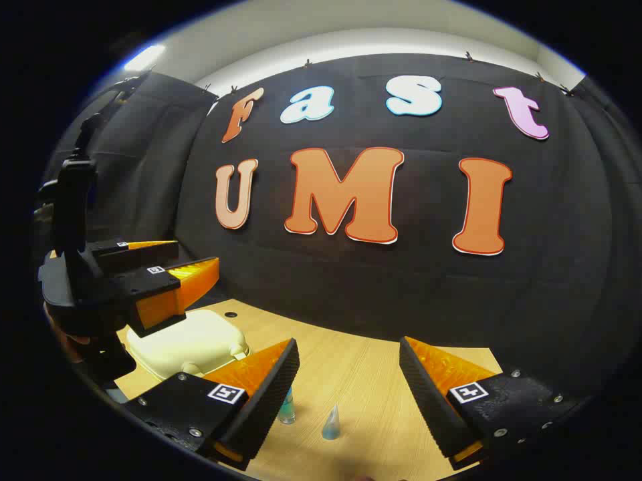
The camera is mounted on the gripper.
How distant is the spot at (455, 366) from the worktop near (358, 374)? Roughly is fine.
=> Approximately 455 millimeters
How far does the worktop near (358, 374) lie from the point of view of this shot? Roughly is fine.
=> Approximately 430 millimeters
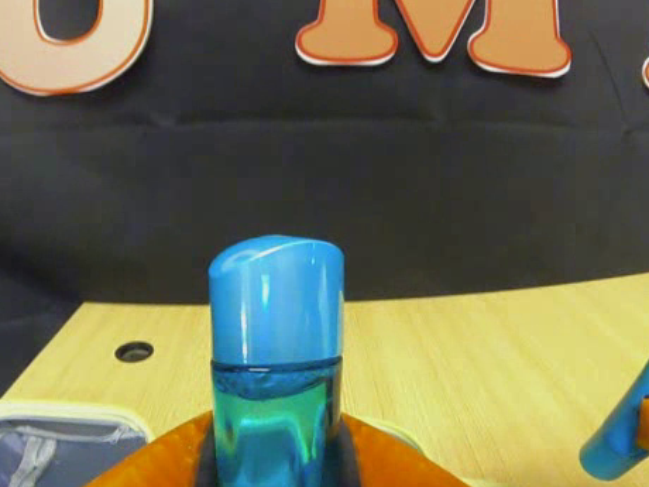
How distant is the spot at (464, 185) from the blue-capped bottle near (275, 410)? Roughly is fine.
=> Approximately 586 millimeters
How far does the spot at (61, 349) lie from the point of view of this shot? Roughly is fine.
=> Approximately 577 millimeters
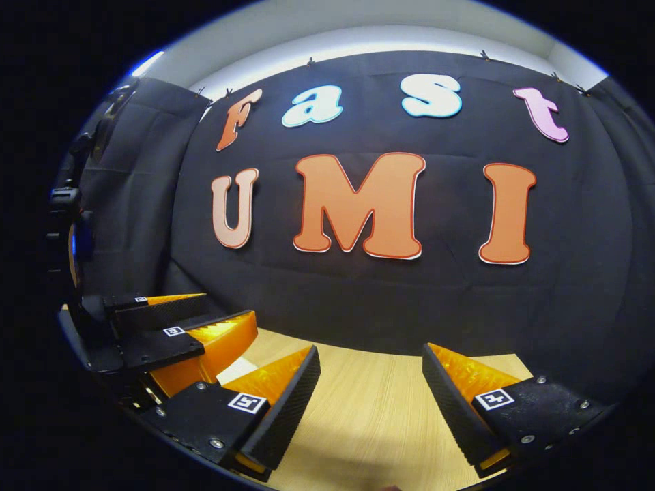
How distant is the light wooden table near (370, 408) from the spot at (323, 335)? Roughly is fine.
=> Approximately 331 millimeters
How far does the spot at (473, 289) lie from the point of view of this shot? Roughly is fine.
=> Approximately 452 millimeters
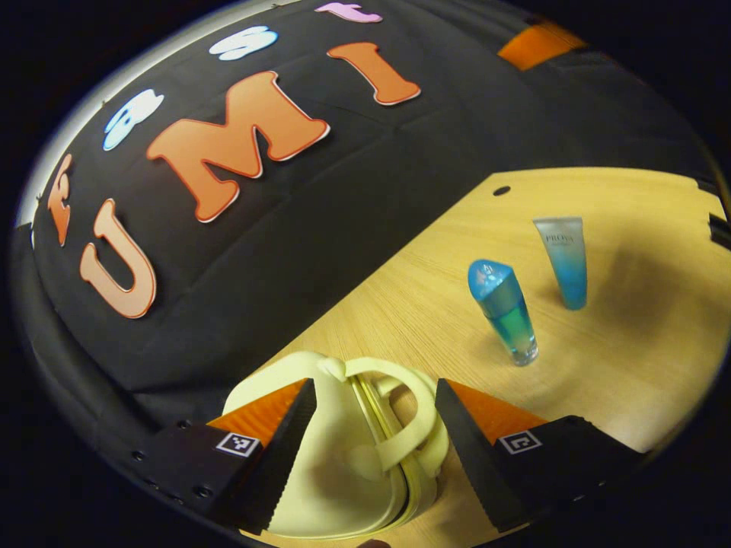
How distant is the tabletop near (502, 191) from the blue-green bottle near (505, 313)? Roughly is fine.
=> Approximately 580 millimeters
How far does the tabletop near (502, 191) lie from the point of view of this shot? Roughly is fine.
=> Approximately 579 millimeters
